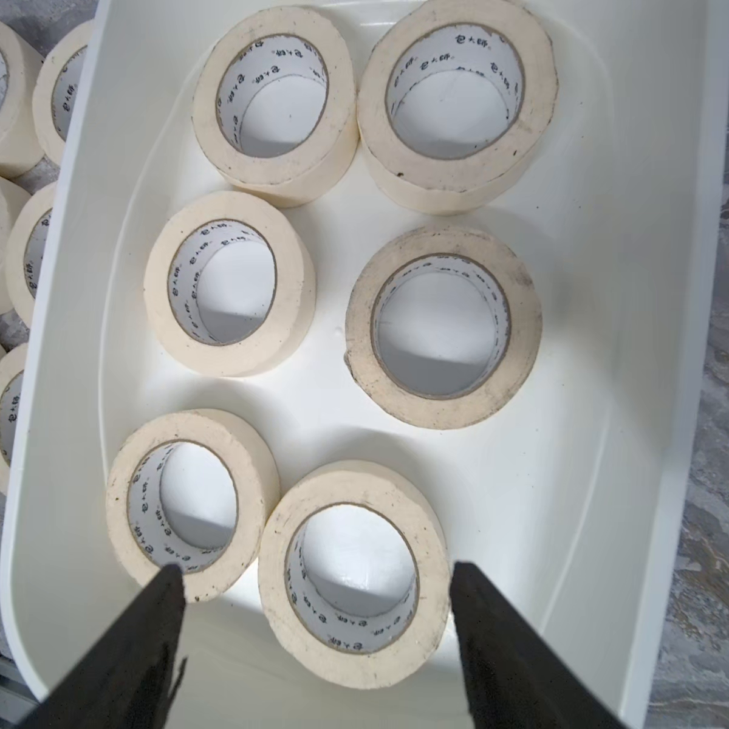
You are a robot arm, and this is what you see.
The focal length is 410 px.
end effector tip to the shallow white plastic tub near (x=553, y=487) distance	21.0 centimeters
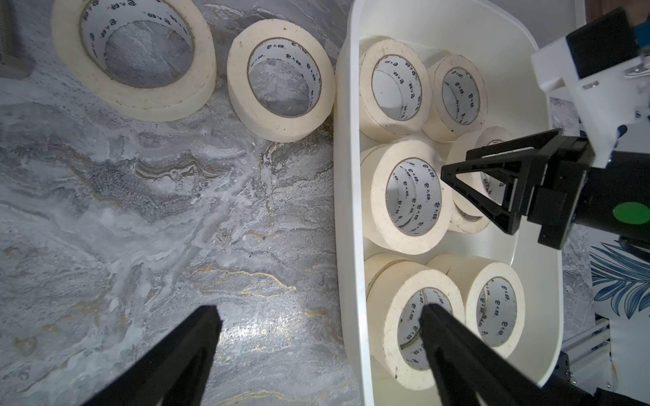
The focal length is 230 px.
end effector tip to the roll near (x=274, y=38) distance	24.9 centimeters
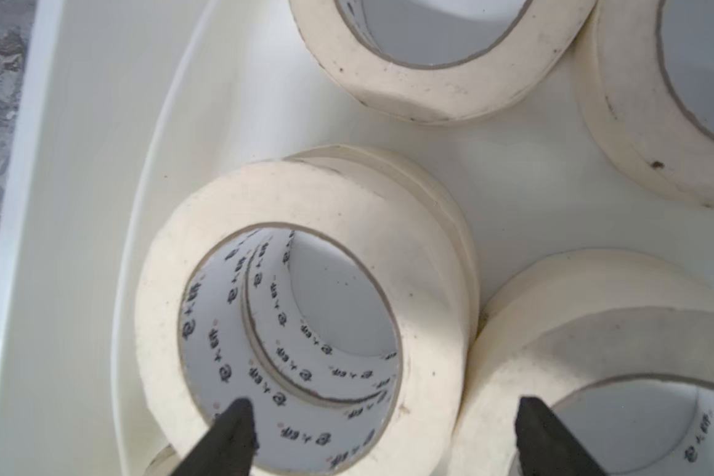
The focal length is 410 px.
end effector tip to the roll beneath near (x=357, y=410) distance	7.7 centimeters
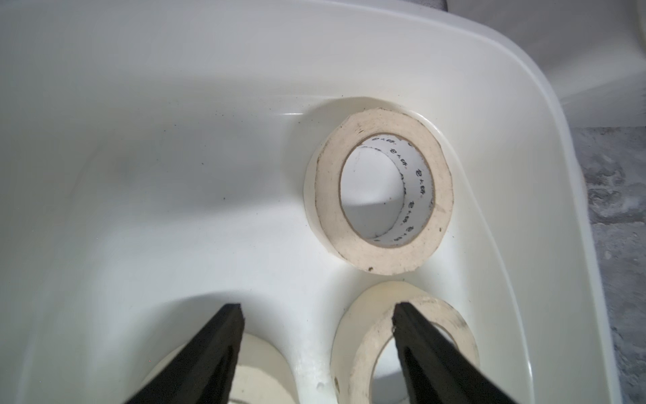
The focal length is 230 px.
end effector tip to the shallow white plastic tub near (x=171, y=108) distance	15.8 centimeters
